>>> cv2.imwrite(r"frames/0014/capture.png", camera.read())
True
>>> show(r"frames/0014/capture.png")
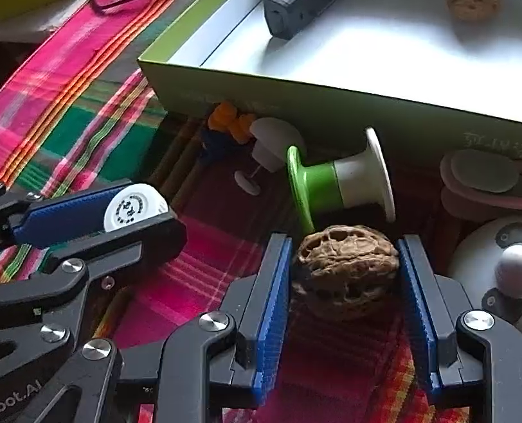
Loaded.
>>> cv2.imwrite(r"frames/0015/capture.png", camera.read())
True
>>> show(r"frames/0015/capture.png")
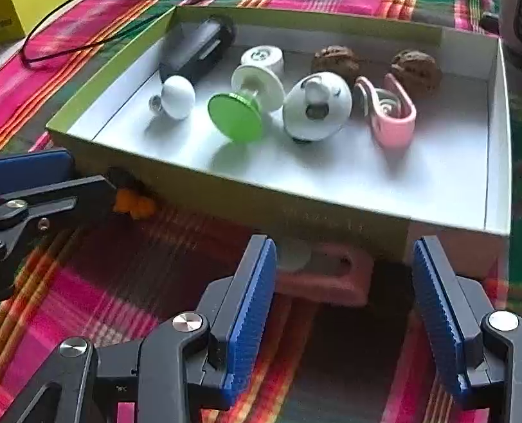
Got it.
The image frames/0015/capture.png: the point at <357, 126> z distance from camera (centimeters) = 21.0
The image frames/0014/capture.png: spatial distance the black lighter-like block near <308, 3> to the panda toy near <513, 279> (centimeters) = 17.9
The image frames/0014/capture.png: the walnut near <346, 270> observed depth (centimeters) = 10.3
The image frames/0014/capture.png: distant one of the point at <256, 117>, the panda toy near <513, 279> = point at <256, 117>
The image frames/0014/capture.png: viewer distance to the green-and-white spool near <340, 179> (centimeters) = 12.4
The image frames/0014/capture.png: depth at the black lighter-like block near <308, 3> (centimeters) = 19.8
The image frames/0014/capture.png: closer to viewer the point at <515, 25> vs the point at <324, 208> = point at <324, 208>
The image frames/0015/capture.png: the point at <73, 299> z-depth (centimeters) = 17.9
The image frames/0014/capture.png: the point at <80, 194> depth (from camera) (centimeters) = 15.0
